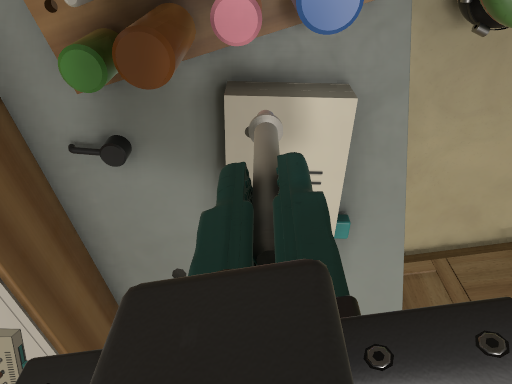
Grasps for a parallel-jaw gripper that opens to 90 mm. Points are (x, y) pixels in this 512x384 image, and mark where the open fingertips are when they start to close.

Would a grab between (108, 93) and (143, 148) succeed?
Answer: No

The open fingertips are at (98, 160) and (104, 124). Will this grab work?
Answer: Yes

